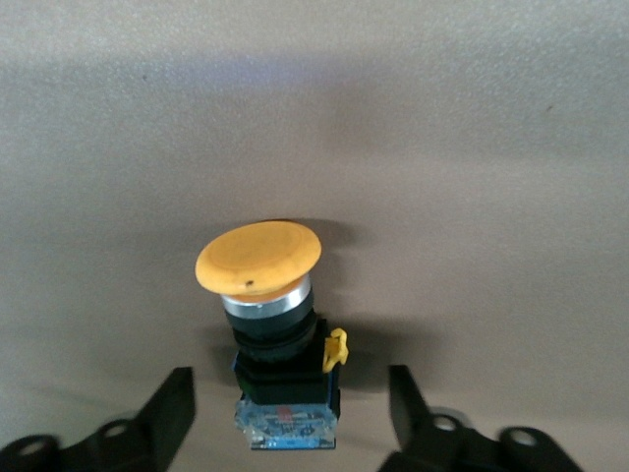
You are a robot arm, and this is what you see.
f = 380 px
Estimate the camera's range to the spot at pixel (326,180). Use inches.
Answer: roughly 4.9 inches
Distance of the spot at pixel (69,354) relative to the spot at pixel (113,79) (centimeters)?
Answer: roughly 12.2 centimeters
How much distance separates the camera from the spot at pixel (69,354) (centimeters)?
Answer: roughly 16.7 centimeters
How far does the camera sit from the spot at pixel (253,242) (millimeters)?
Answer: roughly 118 millimeters
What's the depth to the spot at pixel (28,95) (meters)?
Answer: roughly 0.122 meters
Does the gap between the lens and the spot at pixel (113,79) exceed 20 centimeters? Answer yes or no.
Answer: no
